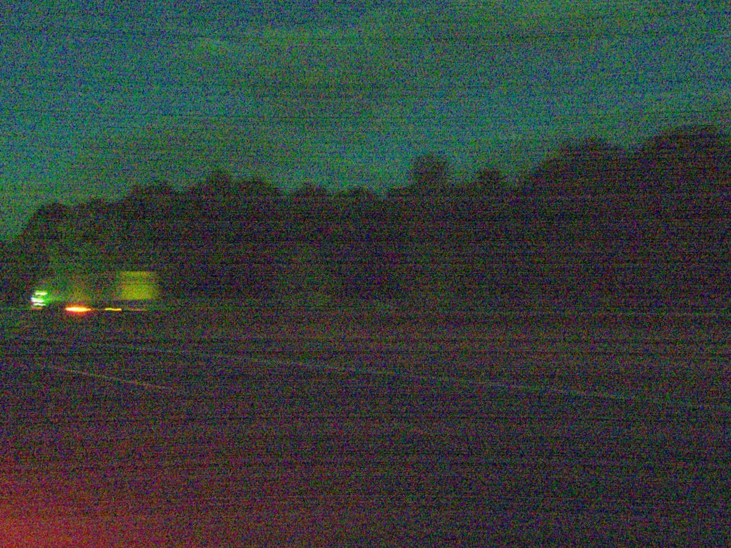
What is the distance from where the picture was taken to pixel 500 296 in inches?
2406

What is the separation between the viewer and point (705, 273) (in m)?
48.7

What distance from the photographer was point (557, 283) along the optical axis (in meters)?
56.0

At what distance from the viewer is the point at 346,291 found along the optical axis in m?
74.6

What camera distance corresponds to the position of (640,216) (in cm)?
5283

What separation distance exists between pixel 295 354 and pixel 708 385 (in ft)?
31.1

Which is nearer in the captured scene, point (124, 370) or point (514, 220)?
point (124, 370)

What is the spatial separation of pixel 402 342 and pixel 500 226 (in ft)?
193

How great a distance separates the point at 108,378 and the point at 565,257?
50937mm

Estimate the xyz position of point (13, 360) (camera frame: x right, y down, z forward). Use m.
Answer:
(-9.35, 2.25, 15.43)

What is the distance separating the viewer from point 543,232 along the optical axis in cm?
5850

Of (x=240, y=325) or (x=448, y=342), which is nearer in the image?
(x=448, y=342)

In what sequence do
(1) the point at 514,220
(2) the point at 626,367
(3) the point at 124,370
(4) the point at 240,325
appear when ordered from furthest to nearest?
(1) the point at 514,220
(4) the point at 240,325
(3) the point at 124,370
(2) the point at 626,367

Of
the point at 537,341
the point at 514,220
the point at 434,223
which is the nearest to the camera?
the point at 537,341

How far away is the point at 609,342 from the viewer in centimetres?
953

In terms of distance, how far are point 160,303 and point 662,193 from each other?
4646 centimetres

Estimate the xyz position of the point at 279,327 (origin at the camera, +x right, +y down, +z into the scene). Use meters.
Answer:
(-2.33, 1.42, 15.59)

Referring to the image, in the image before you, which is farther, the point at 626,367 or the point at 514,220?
the point at 514,220

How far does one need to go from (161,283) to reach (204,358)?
110ft

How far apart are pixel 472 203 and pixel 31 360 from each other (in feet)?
198

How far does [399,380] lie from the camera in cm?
1040

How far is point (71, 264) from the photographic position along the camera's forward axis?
241ft

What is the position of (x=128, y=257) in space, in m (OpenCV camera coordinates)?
(-28.76, -1.91, 70.45)
